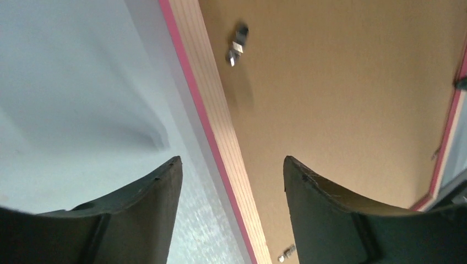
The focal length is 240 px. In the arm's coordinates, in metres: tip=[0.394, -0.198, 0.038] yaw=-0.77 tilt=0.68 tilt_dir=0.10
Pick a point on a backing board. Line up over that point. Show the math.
Backing board: at (341, 93)
Going straight down, the gripper lands at: (219, 150)
Offset right in the image ≈ 0.122 m
Offset up in the image ≈ 0.028 m
Image right, in the arm's axes = (cos(yaw), sin(yaw)) = (cos(-0.77), sin(-0.77)) = (0.718, -0.696)
Image up, in the arm's axes = (-sin(yaw), cos(yaw)) = (0.696, 0.718)
Move = offset right × image right + offset up × image up = 0.122 × (0.718, -0.696) + 0.028 × (0.696, 0.718) = (0.107, -0.065) m
Target = tip + move = (0.394, -0.198) + (0.107, -0.065) = (0.501, -0.263) m
Distance to move = √(0.107² + (-0.065)²) = 0.125 m
Lined up before moving (within 0.02 m)? 0.125 ≥ 0.02, so no
